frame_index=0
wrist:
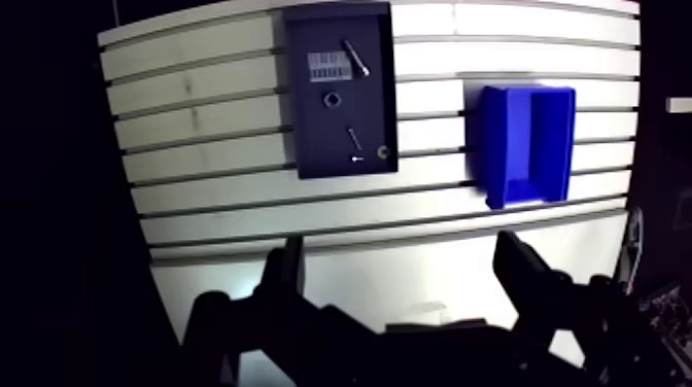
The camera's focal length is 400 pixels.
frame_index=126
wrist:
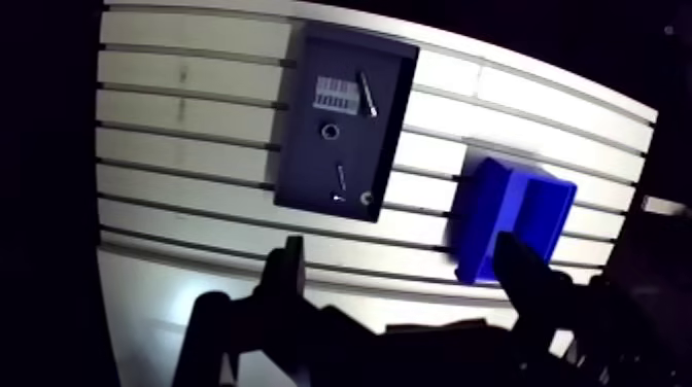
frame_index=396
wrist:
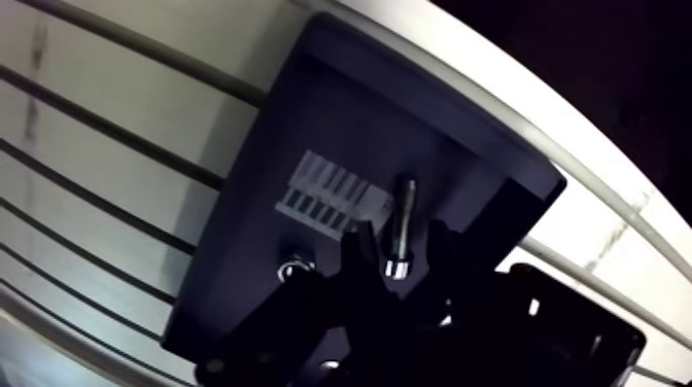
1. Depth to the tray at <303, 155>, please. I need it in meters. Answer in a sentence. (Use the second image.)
Relative to the camera, the tray at <303, 155> sits at a depth of 0.458 m.
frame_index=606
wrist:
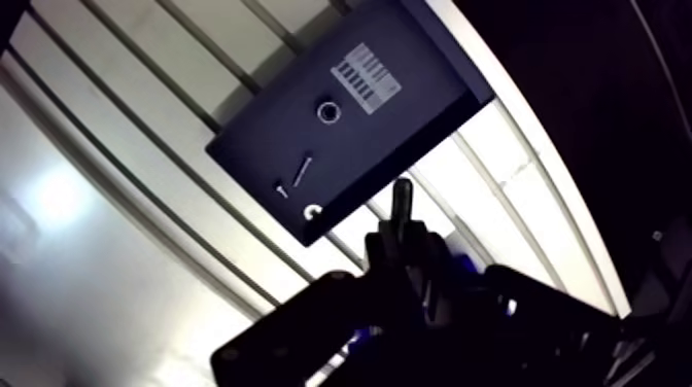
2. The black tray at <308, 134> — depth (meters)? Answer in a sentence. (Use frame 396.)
Measured from the camera, the black tray at <308, 134> is 0.171 m away.
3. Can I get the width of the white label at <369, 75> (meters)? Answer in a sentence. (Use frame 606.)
The white label at <369, 75> measures 0.050 m across.
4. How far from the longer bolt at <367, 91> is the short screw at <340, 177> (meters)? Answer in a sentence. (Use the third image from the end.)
A straight line from the short screw at <340, 177> to the longer bolt at <367, 91> would be 0.106 m long.
